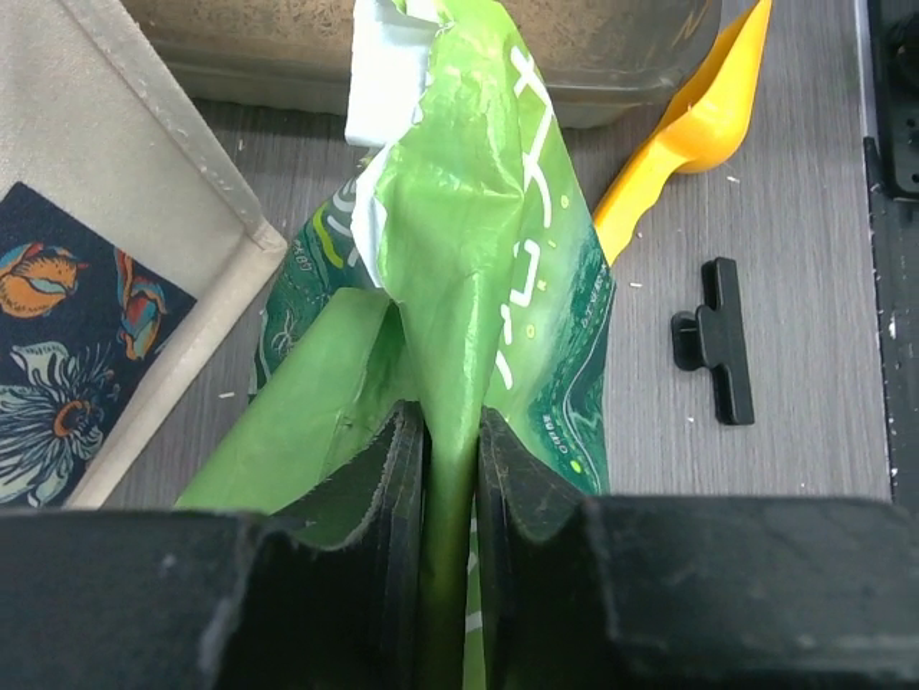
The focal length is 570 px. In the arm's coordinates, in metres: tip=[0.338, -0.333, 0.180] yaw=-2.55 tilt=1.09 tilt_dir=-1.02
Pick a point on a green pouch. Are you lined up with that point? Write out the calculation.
Green pouch: pixel (464, 237)
Where the gripper would land if it went straight down: (448, 417)
Error right in the image ≈ 0.002 m
Error up in the image ≈ 0.036 m
Image right, in the arm's axes = (cos(yaw), sin(yaw)) = (cos(-2.55), sin(-2.55)) = (-0.830, -0.558)
Image up, in the arm's axes = (-sin(yaw), cos(yaw)) = (0.558, -0.830)
Move = error right × image right + error up × image up = 0.002 × (-0.830, -0.558) + 0.036 × (0.558, -0.830) = (0.018, -0.031) m
Target = tip + move = (0.338, -0.333) + (0.018, -0.031) = (0.356, -0.364) m
Length of the move = √(0.018² + (-0.031)²) = 0.036 m
Lined up (within 0.02 m)? 0.036 ≥ 0.02, so no
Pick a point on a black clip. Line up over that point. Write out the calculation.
Black clip: pixel (710, 341)
Where the gripper would land if it went straight down: (448, 417)
Error right in the image ≈ 0.160 m
Error up in the image ≈ 0.057 m
Image right, in the arm's axes = (cos(yaw), sin(yaw)) = (cos(-2.55), sin(-2.55)) = (-0.830, -0.558)
Image up, in the arm's axes = (-sin(yaw), cos(yaw)) = (0.558, -0.830)
Move = error right × image right + error up × image up = 0.160 × (-0.830, -0.558) + 0.057 × (0.558, -0.830) = (-0.101, -0.137) m
Target = tip + move = (0.338, -0.333) + (-0.101, -0.137) = (0.237, -0.470) m
Length of the move = √((-0.101)² + (-0.137)²) = 0.170 m
Lined up before moving (within 0.02 m)? 0.170 ≥ 0.02, so no
